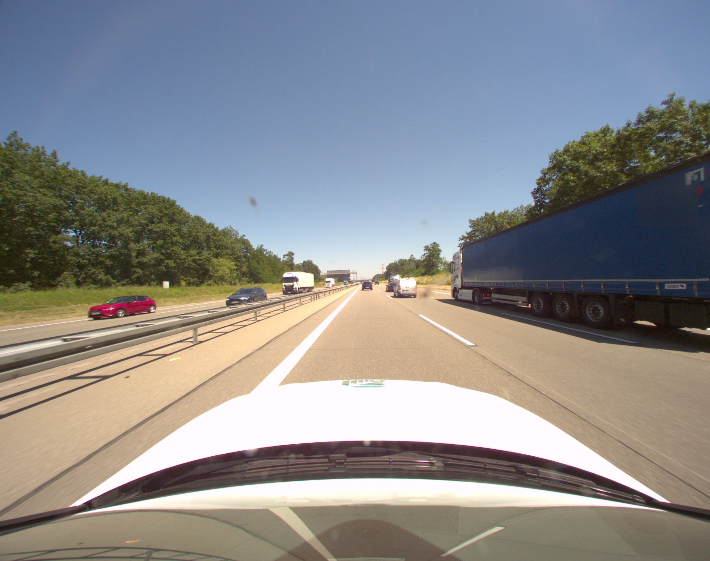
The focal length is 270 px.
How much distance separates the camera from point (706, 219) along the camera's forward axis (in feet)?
17.7

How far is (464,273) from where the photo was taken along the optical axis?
1847cm

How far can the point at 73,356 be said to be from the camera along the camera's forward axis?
12.3ft

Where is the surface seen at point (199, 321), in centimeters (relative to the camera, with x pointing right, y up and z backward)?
(-407, -107, -675)

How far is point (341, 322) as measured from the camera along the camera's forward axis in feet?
33.5

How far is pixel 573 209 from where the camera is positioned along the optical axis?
8.81 metres

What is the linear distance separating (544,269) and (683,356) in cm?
563

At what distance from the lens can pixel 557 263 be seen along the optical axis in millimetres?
9568

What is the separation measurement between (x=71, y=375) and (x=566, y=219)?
1346 centimetres

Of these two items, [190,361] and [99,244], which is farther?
[99,244]

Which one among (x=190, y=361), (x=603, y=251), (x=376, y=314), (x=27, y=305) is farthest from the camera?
(x=27, y=305)

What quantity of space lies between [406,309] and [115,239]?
51.1 m

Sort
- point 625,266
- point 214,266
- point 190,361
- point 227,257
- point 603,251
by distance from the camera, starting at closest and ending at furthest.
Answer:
point 190,361, point 625,266, point 603,251, point 214,266, point 227,257

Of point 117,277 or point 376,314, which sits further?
point 117,277

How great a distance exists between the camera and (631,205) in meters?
6.92

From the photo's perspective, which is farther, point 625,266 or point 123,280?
point 123,280

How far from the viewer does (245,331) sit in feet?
28.1

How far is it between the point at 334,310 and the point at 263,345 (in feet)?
25.4

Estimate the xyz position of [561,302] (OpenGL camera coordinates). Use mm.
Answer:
(7208, -830, -9484)

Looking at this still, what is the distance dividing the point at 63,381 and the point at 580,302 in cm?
1285

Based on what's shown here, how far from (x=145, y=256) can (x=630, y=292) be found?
58.8 m

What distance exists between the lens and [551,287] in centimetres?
984

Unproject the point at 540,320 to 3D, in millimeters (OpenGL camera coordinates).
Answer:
(6549, -1483, -9621)
